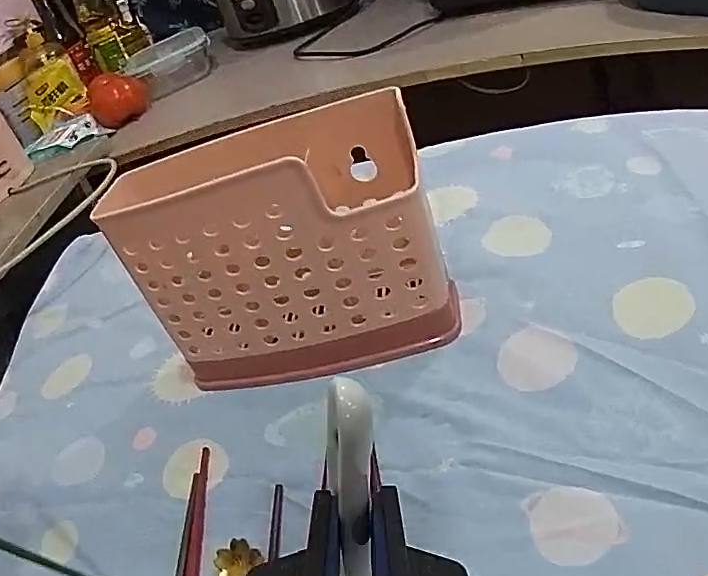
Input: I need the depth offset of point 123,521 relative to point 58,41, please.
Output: Around -694 millimetres, I think.
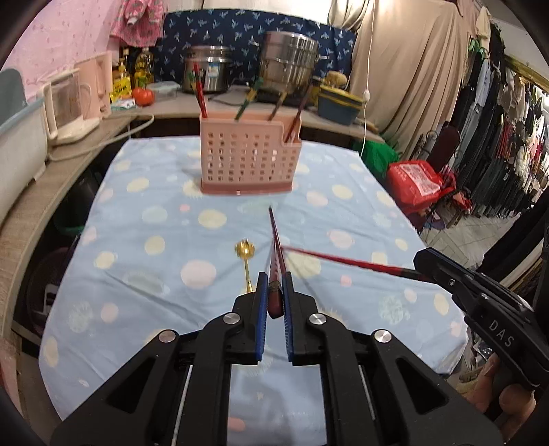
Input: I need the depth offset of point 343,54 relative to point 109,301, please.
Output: Around 727 millimetres, I think.
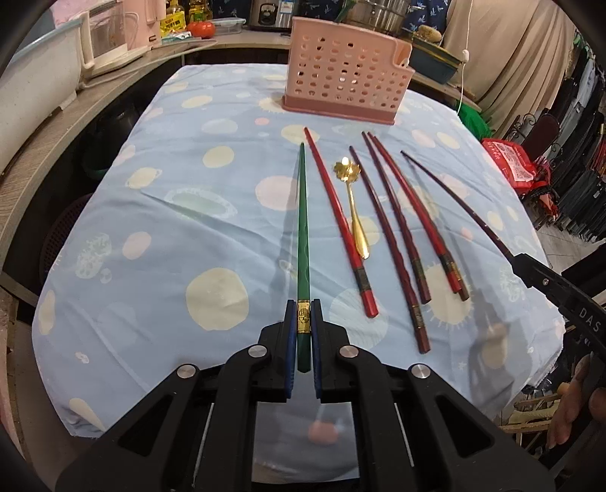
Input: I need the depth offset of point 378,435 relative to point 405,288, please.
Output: Around -140 millimetres, I think.
